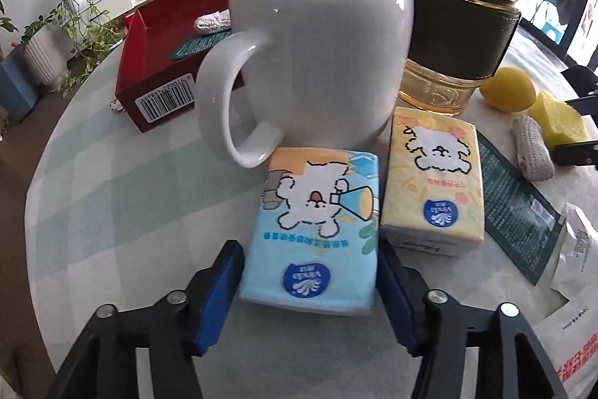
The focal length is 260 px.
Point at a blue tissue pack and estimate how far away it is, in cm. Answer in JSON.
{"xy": [314, 231], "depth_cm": 10.3}
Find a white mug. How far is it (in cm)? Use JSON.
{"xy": [324, 61], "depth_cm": 8.7}
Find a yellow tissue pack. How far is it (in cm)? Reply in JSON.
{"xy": [434, 184], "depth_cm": 11.0}
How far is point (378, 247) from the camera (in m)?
0.107
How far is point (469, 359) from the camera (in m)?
0.087
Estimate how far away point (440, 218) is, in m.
0.102
